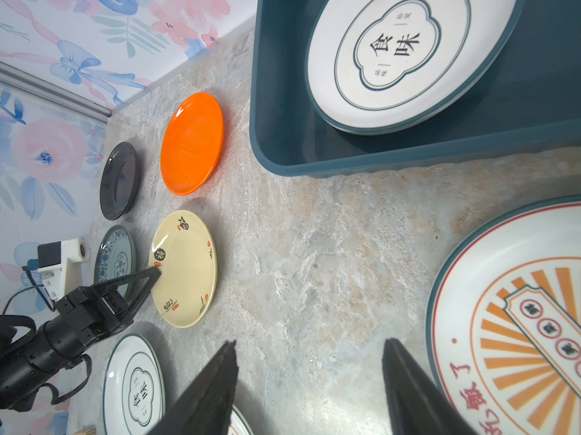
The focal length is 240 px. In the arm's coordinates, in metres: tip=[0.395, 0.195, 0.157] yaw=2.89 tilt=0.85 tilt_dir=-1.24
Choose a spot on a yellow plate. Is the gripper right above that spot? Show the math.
Yellow plate: pixel (183, 249)
Going straight down, the gripper lands at: (388, 309)
Error right in the picture ≈ -0.297 m
Error up in the picture ≈ 0.062 m
Picture right, in the arm's axes = (cos(yaw), sin(yaw)) = (cos(2.89), sin(2.89)) = (-0.969, 0.249)
Picture up, in the arm's axes = (-sin(yaw), cos(yaw)) = (-0.249, -0.969)
Move = error right × picture right + error up × picture up = -0.297 × (-0.969, 0.249) + 0.062 × (-0.249, -0.969) = (0.272, -0.134) m
New position = tip + move = (0.395, 0.195) + (0.272, -0.134) = (0.667, 0.061) m
Length of the move = √(0.272² + (-0.134)²) = 0.303 m
Lined up (within 0.02 m)? 0.303 ≥ 0.02, so no
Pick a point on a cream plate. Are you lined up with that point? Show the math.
Cream plate: pixel (395, 58)
Going straight down, the gripper lands at: (388, 309)
Error right in the picture ≈ 0.027 m
Error up in the picture ≈ 0.206 m
Picture right, in the arm's axes = (cos(yaw), sin(yaw)) = (cos(2.89), sin(2.89)) = (-0.969, 0.249)
Picture up, in the arm's axes = (-sin(yaw), cos(yaw)) = (-0.249, -0.969)
Move = error right × picture right + error up × picture up = 0.027 × (-0.969, 0.249) + 0.206 × (-0.249, -0.969) = (-0.077, -0.193) m
New position = tip + move = (0.395, 0.195) + (-0.077, -0.193) = (0.318, 0.002) m
Length of the move = √((-0.077)² + (-0.193)²) = 0.208 m
Lined up (within 0.02 m)? 0.208 ≥ 0.02, so no
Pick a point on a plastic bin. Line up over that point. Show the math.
Plastic bin: pixel (577, 82)
Going straight down, the gripper lands at: (388, 309)
Error right in the picture ≈ 0.135 m
Error up in the picture ≈ 0.145 m
Picture right, in the arm's axes = (cos(yaw), sin(yaw)) = (cos(2.89), sin(2.89)) = (-0.969, 0.249)
Picture up, in the arm's axes = (-sin(yaw), cos(yaw)) = (-0.249, -0.969)
Move = error right × picture right + error up × picture up = 0.135 × (-0.969, 0.249) + 0.145 × (-0.249, -0.969) = (-0.167, -0.107) m
New position = tip + move = (0.395, 0.195) + (-0.167, -0.107) = (0.228, 0.088) m
Length of the move = √((-0.167)² + (-0.107)²) = 0.198 m
Already lined up (within 0.02 m)? 0.198 ≥ 0.02, so no
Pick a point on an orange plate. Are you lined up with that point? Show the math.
Orange plate: pixel (192, 142)
Going straight down, the gripper lands at: (388, 309)
Error right in the picture ≈ -0.290 m
Error up in the picture ≈ 0.224 m
Picture right, in the arm's axes = (cos(yaw), sin(yaw)) = (cos(2.89), sin(2.89)) = (-0.969, 0.249)
Picture up, in the arm's axes = (-sin(yaw), cos(yaw)) = (-0.249, -0.969)
Move = error right × picture right + error up × picture up = -0.290 × (-0.969, 0.249) + 0.224 × (-0.249, -0.969) = (0.225, -0.289) m
New position = tip + move = (0.395, 0.195) + (0.225, -0.289) = (0.620, -0.094) m
Length of the move = √(0.225² + (-0.289)²) = 0.366 m
Lined up (within 0.02 m)? 0.366 ≥ 0.02, so no
